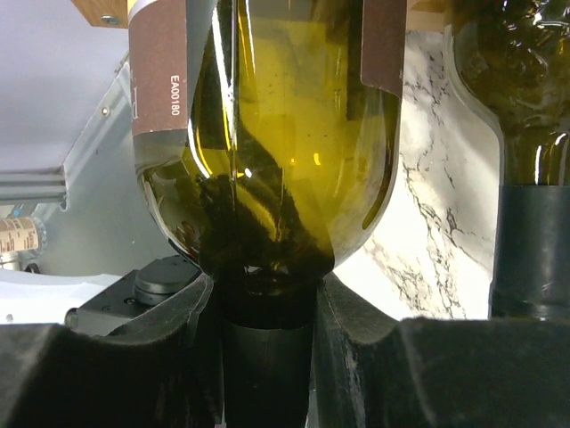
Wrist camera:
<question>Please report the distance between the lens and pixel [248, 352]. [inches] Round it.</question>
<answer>4 in</answer>
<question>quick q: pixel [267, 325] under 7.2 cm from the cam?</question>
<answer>No</answer>
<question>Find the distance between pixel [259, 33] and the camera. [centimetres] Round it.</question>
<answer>8 cm</answer>
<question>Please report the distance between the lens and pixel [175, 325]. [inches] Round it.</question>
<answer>3 in</answer>
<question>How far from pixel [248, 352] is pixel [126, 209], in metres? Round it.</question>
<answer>0.37 m</answer>
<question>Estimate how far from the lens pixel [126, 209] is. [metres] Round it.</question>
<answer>0.42 m</answer>
